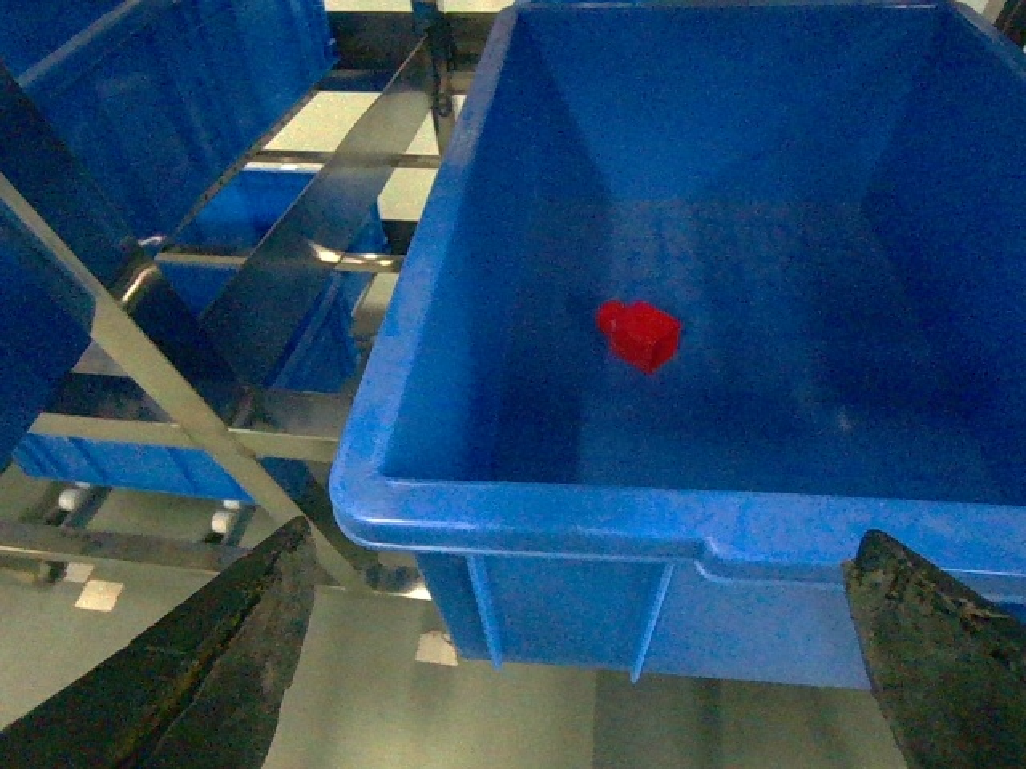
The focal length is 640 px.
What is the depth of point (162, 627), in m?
0.072
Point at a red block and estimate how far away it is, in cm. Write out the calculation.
Pixel: (640, 334)
Endpoints: (597, 310), (674, 353)
Span in the image = sqrt((674 - 597)**2 + (353 - 310)**2) = 88 px
Actual span ~ 6.4 cm
Distance from the camera = focal length * actual span / span in the image = 640 * 6.4 / 88 = 46.5 cm
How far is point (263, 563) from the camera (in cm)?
8.4
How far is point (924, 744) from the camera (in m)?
0.082
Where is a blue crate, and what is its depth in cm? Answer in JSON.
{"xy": [642, 529], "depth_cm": 18.6}
